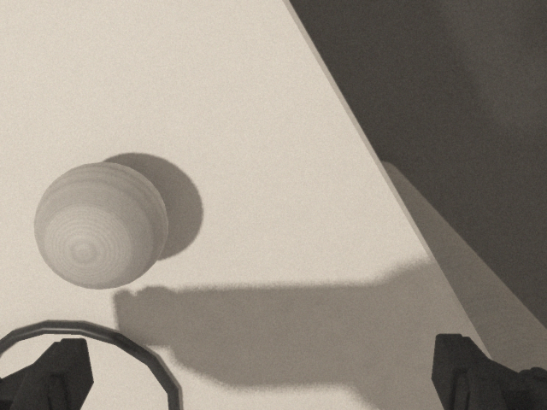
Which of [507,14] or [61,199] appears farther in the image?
[507,14]

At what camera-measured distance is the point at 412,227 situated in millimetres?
201

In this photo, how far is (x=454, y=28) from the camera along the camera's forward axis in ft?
2.65

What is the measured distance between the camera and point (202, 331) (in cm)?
21.4

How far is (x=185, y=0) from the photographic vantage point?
0.17 metres

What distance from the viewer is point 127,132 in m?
0.18

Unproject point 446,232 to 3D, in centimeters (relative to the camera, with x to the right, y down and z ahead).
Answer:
(19.7, 3.2, 58.5)

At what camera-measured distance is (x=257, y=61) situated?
17.8cm

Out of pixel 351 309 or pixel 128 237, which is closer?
pixel 128 237

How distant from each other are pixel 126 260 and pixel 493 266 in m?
0.92

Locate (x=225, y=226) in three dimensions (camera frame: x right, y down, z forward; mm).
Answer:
(-19, 8, 198)

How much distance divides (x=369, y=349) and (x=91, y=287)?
4.68 inches

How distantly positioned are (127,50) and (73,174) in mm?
47

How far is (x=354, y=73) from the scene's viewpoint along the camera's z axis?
0.83 m

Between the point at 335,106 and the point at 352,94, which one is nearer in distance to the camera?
the point at 335,106

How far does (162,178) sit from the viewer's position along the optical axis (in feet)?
0.63

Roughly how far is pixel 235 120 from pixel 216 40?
0.03m

